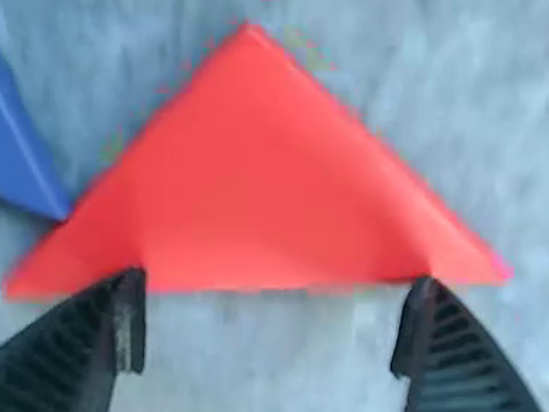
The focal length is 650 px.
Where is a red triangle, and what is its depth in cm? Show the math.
Location: (252, 185)
Edge pixels: (247, 25), (255, 290)
Span in the image = √((255 − 247)² + (290 − 25)²) = 265 px
Real span ≈ 4.9 cm
Distance = focal length × real span ÷ span in the image = 650 × 4.9 ÷ 265 = 12.0 cm
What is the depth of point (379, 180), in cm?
11.3
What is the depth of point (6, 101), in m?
0.11
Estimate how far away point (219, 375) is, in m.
0.13
